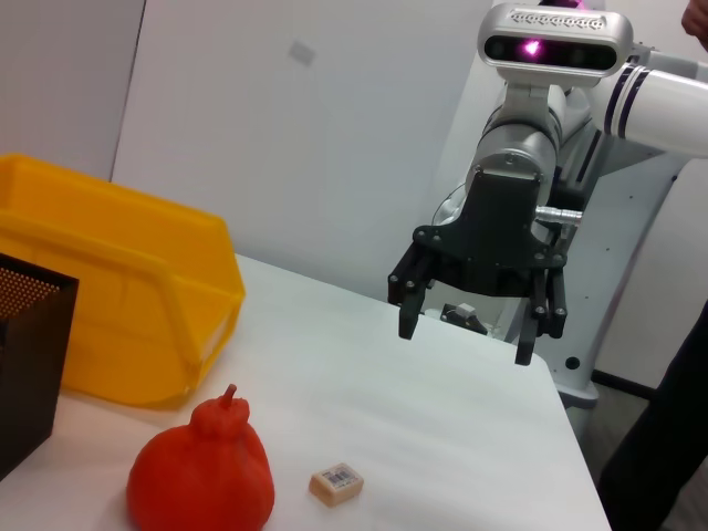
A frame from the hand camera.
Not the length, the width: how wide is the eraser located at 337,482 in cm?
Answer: I'd put it at 3.4 centimetres.
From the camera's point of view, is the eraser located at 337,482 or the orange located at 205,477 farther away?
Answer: The eraser is the farther one.
